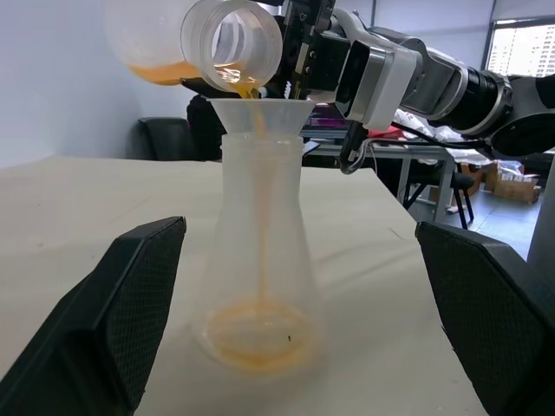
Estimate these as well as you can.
- depth from camera for the spot at pixel (352,144)
1) 42 cm 2) 21 cm
- 2) 21 cm
- what is distance of the spot at pixel (453,345) to the camera
1) 12 cm 2) 8 cm 3) 26 cm 4) 18 cm
- 2) 8 cm
- How far are the spot at pixel (369,281) and the spot at pixel (453,345) from each other?
1) 21 cm 2) 12 cm
- 1) 21 cm
- Can you tell me whether the spot at pixel (452,277) or the spot at pixel (369,281) is closer to the camera?
1) the spot at pixel (452,277) 2) the spot at pixel (369,281)
- 1) the spot at pixel (452,277)
